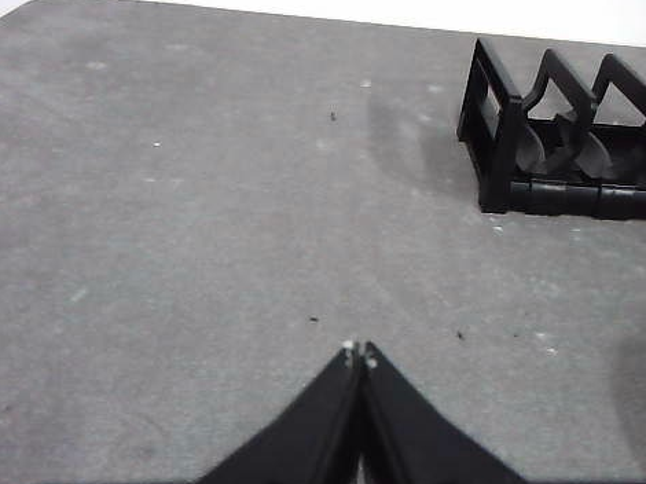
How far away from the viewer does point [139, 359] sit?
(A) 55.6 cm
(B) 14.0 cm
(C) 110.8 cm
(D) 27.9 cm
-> D
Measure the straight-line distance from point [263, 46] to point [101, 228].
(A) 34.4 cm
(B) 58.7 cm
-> A
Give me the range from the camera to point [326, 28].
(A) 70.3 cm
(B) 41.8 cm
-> A
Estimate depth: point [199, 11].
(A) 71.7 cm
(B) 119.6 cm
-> A
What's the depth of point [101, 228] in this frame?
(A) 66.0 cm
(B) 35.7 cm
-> B
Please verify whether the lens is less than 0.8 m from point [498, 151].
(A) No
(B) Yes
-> B
